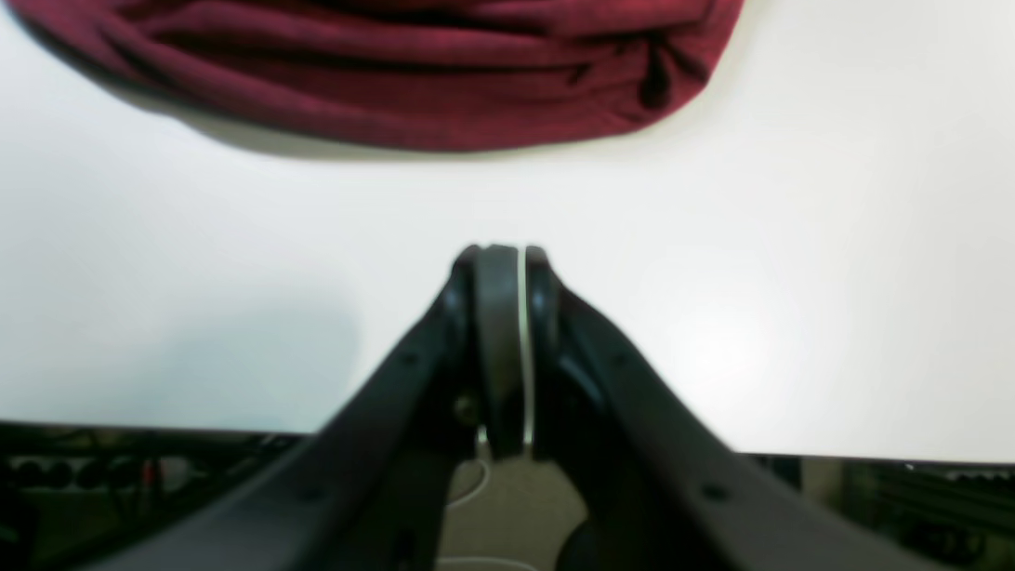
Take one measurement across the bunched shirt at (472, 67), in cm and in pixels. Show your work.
True size ≈ 20.3 cm
Edges: (101, 67), (714, 67)
Size in pixels = 714 − 101 = 613 px
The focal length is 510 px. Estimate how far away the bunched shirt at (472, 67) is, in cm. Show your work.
Distance = focal length × true size / size in pixels = 510 × 20.3 / 613 = 16.9 cm
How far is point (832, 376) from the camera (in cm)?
18.9
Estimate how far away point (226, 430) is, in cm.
15.3
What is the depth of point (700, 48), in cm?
18.4
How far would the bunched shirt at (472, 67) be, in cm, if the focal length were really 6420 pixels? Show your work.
Distance = focal length × true size / size in pixels = 6420 × 20.3 / 613 = 212.6 cm
